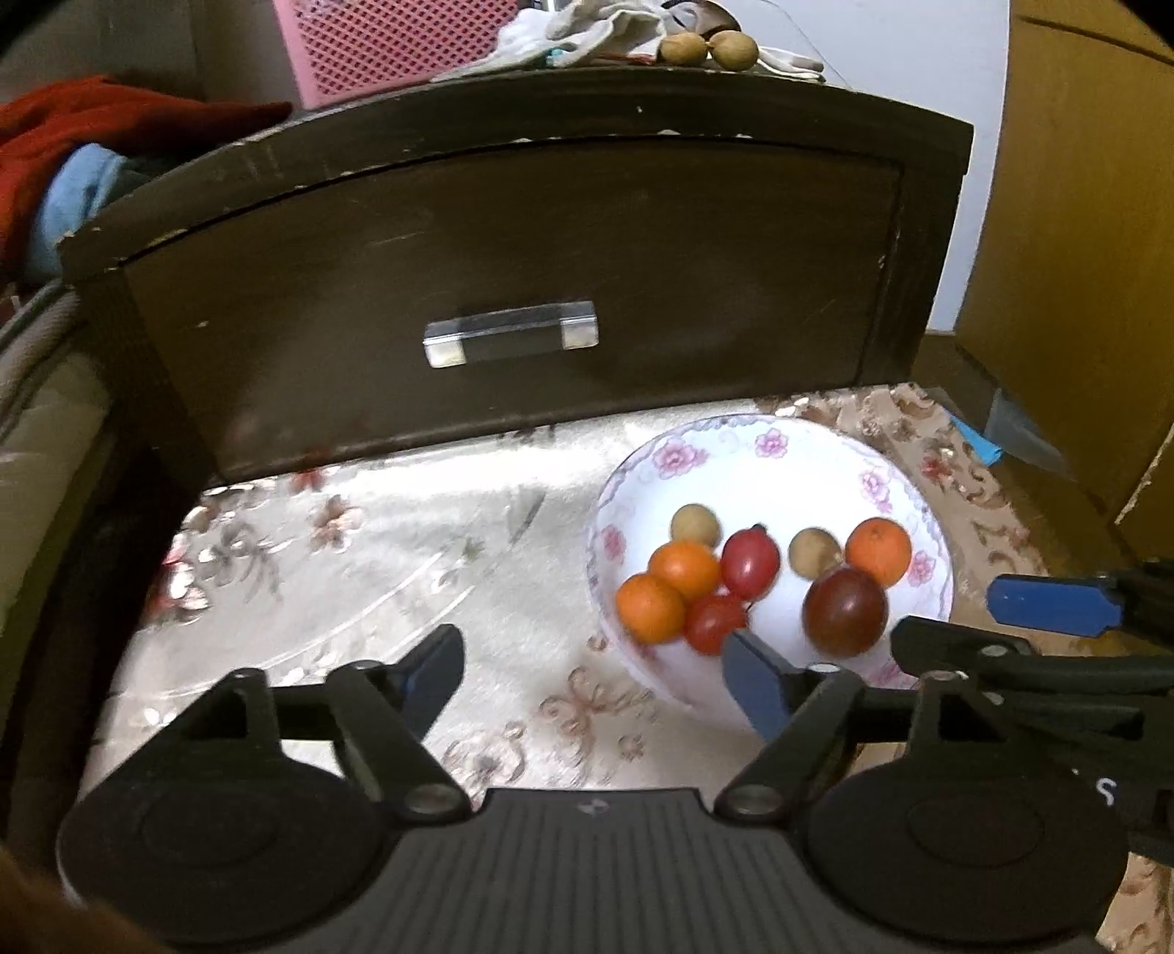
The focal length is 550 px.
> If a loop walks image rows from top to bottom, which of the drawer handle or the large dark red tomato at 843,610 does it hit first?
The drawer handle
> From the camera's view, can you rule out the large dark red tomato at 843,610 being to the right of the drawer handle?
No
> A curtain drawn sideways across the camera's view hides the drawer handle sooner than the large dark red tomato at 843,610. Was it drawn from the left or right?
Left
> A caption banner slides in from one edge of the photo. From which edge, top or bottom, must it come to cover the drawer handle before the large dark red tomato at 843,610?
Top
